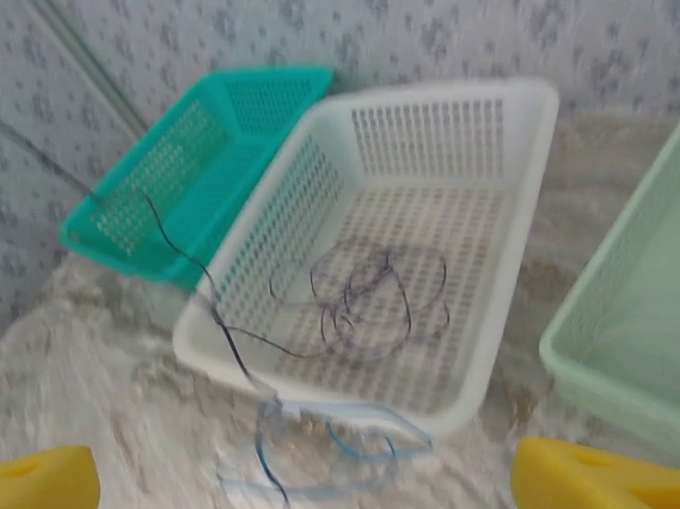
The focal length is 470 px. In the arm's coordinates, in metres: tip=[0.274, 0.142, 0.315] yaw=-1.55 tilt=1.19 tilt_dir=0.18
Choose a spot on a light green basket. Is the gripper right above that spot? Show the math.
Light green basket: pixel (610, 347)
Where the gripper would land: below the image
Gap right in the image ≈ 0.143 m
Gap up in the image ≈ 0.163 m
Image right, in the arm's axes = (cos(yaw), sin(yaw)) = (cos(-1.55), sin(-1.55)) = (0.021, -1.000)
Image up, in the arm's axes = (-sin(yaw), cos(yaw)) = (1.000, 0.021)
Move = gap right · image right + gap up · image up = 0.143 · (0.021, -1.000) + 0.163 · (1.000, 0.021) = (0.166, -0.140) m
New position = tip + move = (0.274, 0.142) + (0.166, -0.140) = (0.440, 0.002) m
Distance to move = √(0.166² + (-0.140)²) = 0.217 m
Lined up (within 0.02 m)? 0.217 ≥ 0.02, so no
